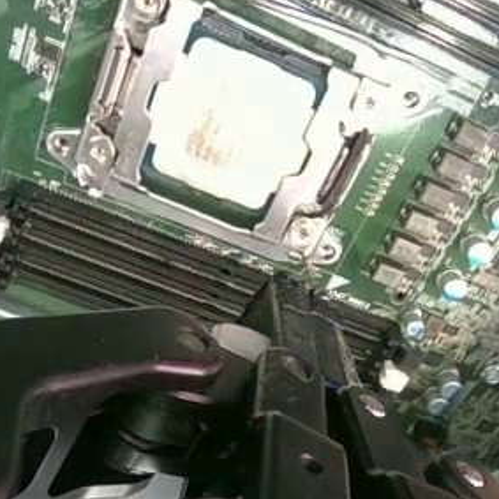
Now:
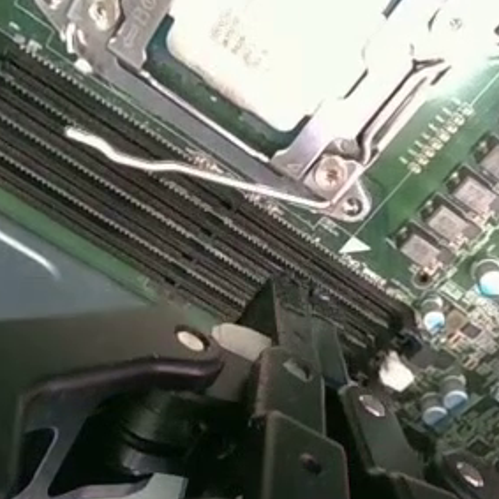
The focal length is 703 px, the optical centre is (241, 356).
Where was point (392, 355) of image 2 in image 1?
[387, 363]
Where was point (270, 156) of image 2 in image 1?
[251, 229]
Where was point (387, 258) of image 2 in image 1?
[365, 286]
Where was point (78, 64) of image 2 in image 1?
[90, 192]
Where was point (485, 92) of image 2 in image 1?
[410, 144]
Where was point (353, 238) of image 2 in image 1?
[334, 276]
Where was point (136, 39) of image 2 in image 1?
[130, 165]
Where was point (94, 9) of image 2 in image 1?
[94, 150]
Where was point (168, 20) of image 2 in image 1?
[151, 146]
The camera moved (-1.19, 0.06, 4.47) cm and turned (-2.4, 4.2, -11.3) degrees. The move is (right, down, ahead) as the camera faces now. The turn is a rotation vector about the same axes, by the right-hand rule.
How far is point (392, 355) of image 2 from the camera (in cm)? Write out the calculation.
In image 1: (387, 363)
Lens distortion: small
Corrected for the turn = (387, 363) rotated by (2.4, -4.2, 11.3) degrees = (333, 357)
Disparity in x = 333 − 392 = -59 px
Pixels from centre = 333 − 241 = 92 px
Depth = (focal length × move right − pixels from centre × move ahead) ÷ disparity = (703 × (-1.19) − 92 × 4.47) ÷ (-59) = (-836.57 − 411.24) ÷ (-59) = -1247.81 ÷ (-59) = 21.1 cm
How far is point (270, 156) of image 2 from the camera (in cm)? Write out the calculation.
In image 1: (251, 229)
Lens distortion: small
Corrected for the turn = (251, 229) rotated by (2.4, -4.2, 11.3) degrees = (227, 198)
Disparity in x = 227 − 270 = -43 px
Pixels from centre = 227 − 241 = -14 px
Depth = (focal length × move right − pixels from centre × move ahead) ÷ disparity = (703 × (-1.19) − (-14) × 4.47) ÷ (-43) = (-836.57 − (-62.58)) ÷ (-43) = -773.99 ÷ (-43) = 18.0 cm
